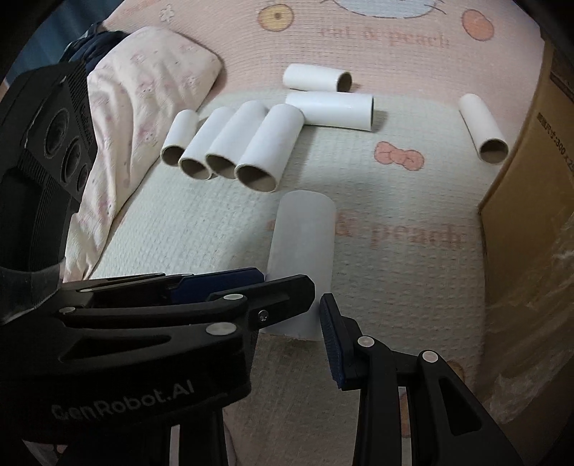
Prompt: Report the point-to-point distance between the pink pillow at (143, 89) and the surface at (404, 291). A rough figure will do.
Response: 44cm

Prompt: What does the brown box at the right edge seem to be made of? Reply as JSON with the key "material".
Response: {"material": "cardboard"}

Prompt: Out of the surface at (338, 248) and the pink pillow at (143, 89), which one is the farther away?
Response: The pink pillow at (143, 89)

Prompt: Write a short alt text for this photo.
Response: Black robot gripper reaching around a white roll on a bed

Prompt: From where this photo was taken, how far away is the surface at (345, 203)? A rough figure will do.
Response: 17cm

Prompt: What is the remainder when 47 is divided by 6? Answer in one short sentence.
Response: The remainder is 5.

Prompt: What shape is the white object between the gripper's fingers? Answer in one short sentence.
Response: It is shaped like a cylinder.

Prompt: Estimate how far the surface at (401, 358) lies from the surface at (278, 156) in the physical scene. A rough figure will do.
Response: 18cm

